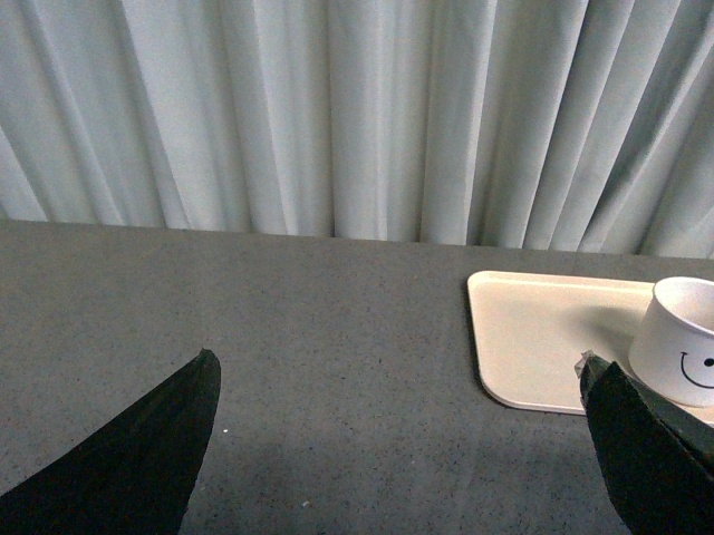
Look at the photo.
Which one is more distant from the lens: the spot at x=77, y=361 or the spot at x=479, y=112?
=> spot at x=479, y=112
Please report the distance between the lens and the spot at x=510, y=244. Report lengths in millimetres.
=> 667
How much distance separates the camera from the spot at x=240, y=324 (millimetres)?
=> 498
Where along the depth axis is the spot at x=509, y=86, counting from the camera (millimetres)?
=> 559
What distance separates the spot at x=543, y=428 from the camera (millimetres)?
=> 376
